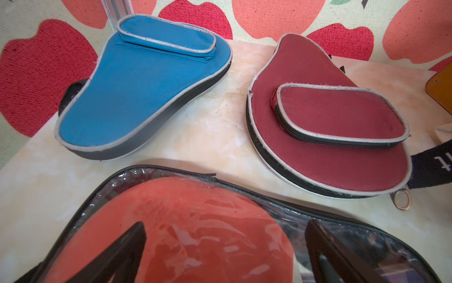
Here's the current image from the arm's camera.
I need the distance between the fingertips and the maroon case at (325, 127). Report lengths in centimeters. Reply in plain English.

Approximately 14.0 centimeters.

Does the end effector have to travel left to line up with the red paddle at (195, 233)? True or false?

true

Is the blue case at (142, 85) left or right of the gripper, and by how much? Report lengths in centimeters. Reply in plain English.

It's 9.6 centimeters to the left.

How far ahead of the fingertips, along the approach axis, is the blue case at (142, 85)? Report lengths in centimeters. Reply in plain English.

13.1 centimeters ahead.

Tell me how far into the scene the red paddle at (195, 233) sits, measured from the camera. Report lengths in centimeters. Reply in plain English.

Its depth is about 11.5 centimeters.

Camera frame question: should the TCP go up or down to point at the blue case at (142, 85)? Reply in plain English.

I'd say up.

What vertical offset, in the gripper frame, lies between the red paddle at (195, 233) and the gripper's approach axis? Report lengths in centimeters. Reply in plain English.

A correction of 2.1 centimeters down.

